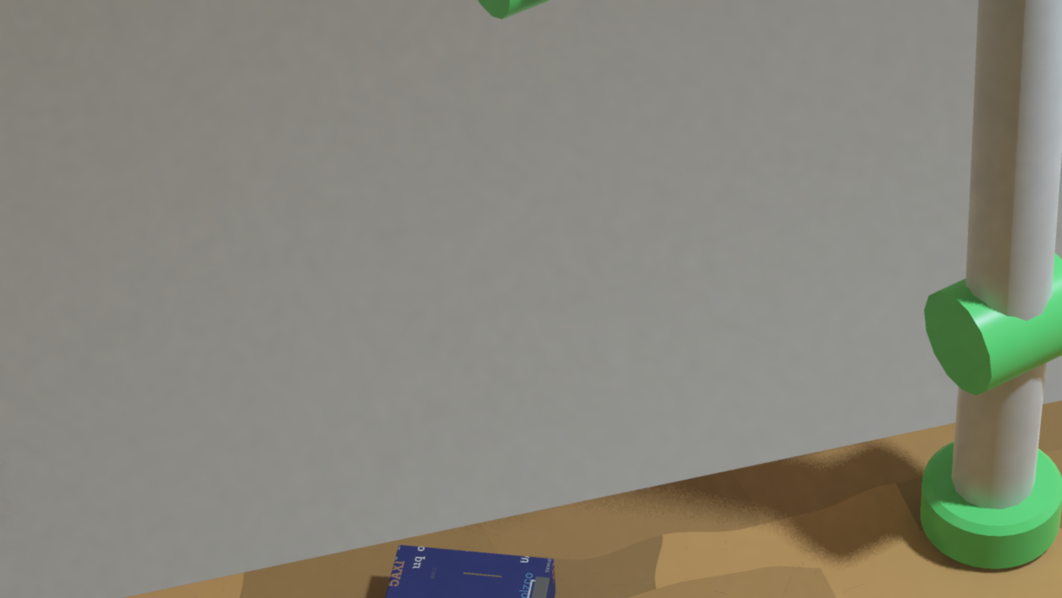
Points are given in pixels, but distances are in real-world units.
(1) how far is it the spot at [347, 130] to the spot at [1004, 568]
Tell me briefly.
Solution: Around 5.6 ft.
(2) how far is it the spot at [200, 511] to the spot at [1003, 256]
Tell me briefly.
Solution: Around 4.8 ft.
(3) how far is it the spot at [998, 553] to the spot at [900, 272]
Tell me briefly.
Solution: Around 4.7 ft.
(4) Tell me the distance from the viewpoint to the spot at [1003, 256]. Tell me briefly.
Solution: I'd say 5.1 ft.
